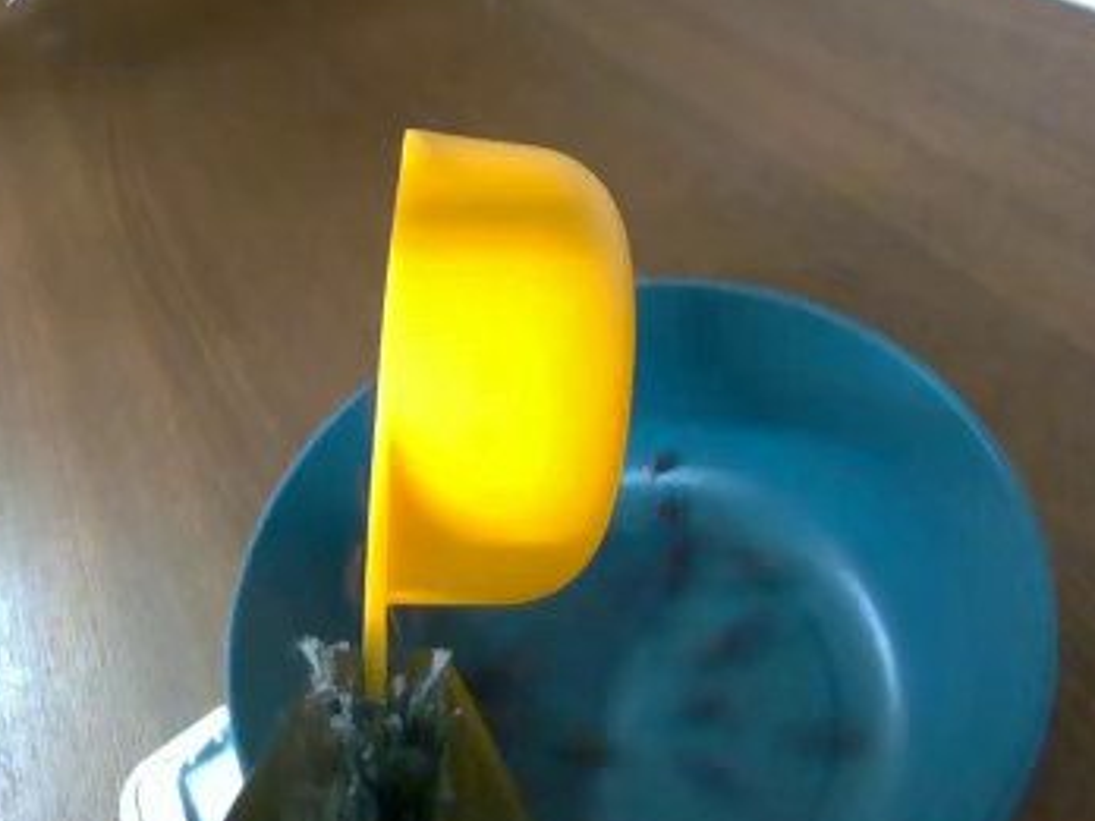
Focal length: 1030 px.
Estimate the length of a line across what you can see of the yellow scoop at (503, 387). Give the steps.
True size ~ 5.0 cm
Edge pixels: (484, 602), (525, 148)
Size in the image = sqrt((525 - 484)**2 + (602 - 148)**2) = 456 px
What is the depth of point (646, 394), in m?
0.281
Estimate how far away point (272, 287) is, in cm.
49.1
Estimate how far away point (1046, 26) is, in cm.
44.1
